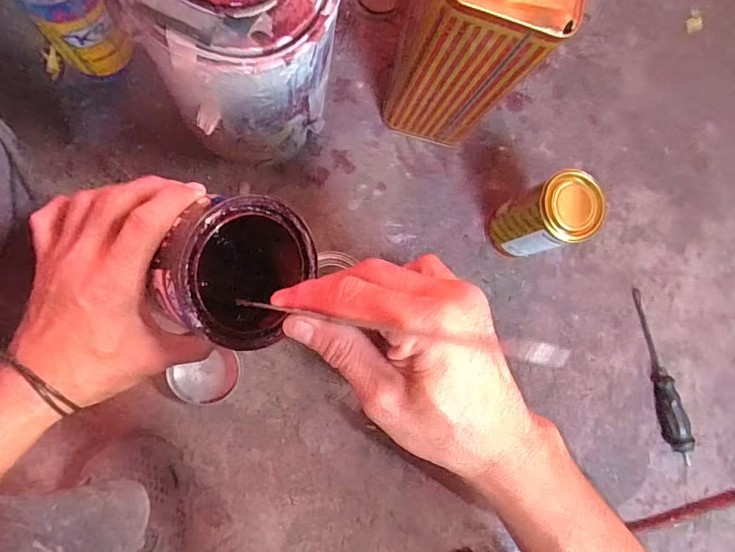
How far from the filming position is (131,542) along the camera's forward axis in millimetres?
317

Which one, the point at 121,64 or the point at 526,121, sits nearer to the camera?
the point at 121,64

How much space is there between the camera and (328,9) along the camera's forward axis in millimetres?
346

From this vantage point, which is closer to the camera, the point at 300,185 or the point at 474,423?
the point at 474,423

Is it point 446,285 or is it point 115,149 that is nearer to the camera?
point 446,285

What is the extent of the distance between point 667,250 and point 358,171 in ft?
1.37

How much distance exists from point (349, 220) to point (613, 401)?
41.0 cm

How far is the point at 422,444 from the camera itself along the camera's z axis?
229 mm

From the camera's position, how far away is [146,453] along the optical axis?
0.45 m

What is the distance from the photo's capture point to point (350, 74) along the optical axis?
0.56 metres

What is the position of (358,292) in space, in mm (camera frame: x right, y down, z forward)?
(-4, 9, 228)

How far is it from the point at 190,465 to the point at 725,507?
0.68 meters

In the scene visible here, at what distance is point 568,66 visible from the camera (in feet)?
1.92

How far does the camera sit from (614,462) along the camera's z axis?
1.876 ft

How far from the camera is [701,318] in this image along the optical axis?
0.61m

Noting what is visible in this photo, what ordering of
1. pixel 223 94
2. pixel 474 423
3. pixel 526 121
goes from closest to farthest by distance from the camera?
pixel 474 423 < pixel 223 94 < pixel 526 121

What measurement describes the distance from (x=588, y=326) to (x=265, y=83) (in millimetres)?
475

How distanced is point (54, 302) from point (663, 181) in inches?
26.67

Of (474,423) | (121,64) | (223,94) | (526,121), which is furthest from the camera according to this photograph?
(526,121)

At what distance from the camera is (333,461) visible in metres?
0.52

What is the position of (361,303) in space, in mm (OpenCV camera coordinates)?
(-3, 14, 226)

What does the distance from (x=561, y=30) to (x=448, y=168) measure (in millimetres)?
246

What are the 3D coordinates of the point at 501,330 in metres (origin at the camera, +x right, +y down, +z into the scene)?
(0.172, 0.071, 0.583)
